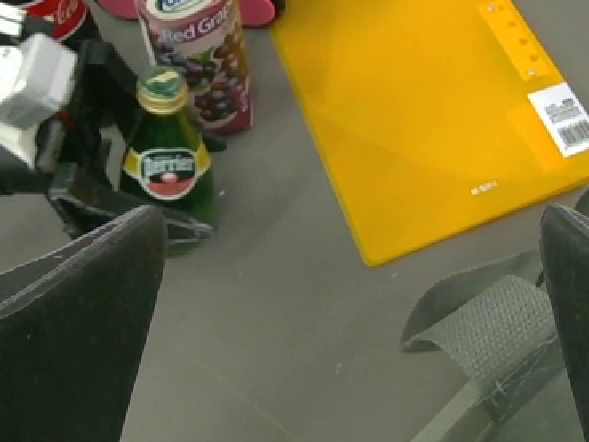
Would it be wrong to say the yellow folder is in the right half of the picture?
no

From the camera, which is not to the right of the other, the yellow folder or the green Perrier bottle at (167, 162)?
the green Perrier bottle

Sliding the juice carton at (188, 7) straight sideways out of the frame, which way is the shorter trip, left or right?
left

